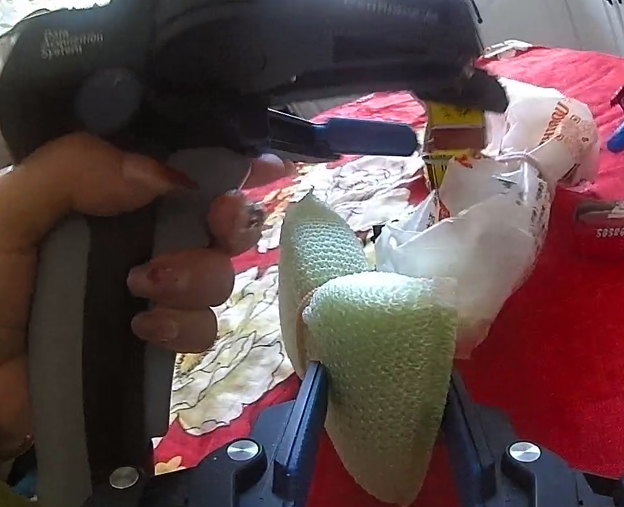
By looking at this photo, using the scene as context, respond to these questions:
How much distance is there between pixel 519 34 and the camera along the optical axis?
4.141 ft

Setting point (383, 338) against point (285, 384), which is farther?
point (285, 384)

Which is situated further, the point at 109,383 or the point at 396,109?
the point at 396,109

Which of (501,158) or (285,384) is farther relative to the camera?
(285,384)

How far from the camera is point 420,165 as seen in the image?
333mm

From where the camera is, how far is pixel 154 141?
9.1 cm

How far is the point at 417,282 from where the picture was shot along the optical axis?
106mm

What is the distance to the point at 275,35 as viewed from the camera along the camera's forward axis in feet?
0.266

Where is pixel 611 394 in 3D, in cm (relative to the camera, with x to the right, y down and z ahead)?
(10.7, 5.2, 10.9)

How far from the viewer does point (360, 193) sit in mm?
346

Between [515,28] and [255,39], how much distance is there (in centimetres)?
164.9

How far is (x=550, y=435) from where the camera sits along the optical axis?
4.48 inches

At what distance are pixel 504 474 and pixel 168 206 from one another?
10.6 centimetres

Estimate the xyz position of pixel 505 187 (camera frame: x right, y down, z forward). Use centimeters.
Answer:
(7.3, -2.7, 14.0)

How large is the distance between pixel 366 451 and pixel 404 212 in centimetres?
20.4

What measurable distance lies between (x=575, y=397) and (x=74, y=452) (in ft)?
0.548

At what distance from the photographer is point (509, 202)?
132 mm
